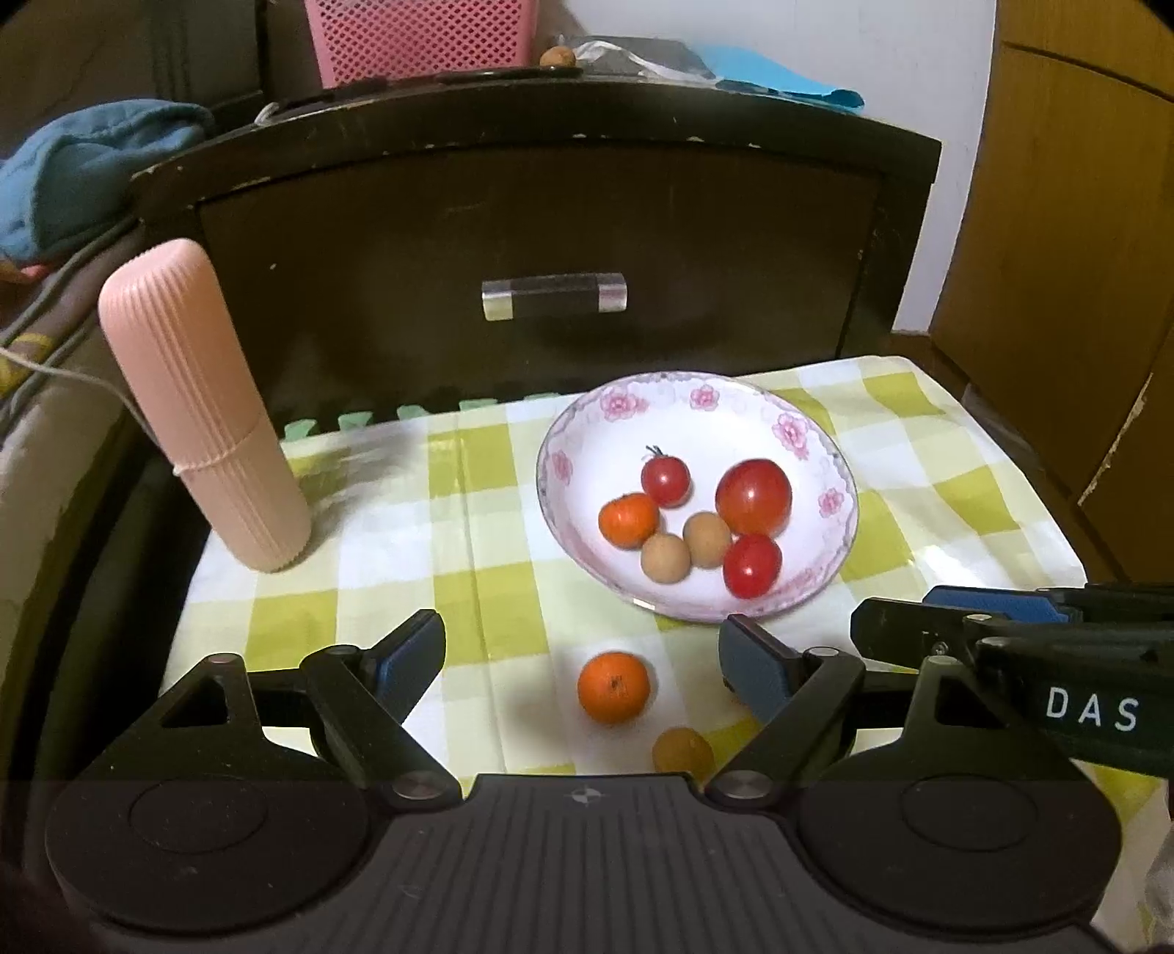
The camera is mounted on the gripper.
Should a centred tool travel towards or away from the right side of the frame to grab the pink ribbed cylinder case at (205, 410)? away from
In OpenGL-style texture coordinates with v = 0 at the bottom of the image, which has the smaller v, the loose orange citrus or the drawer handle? the loose orange citrus
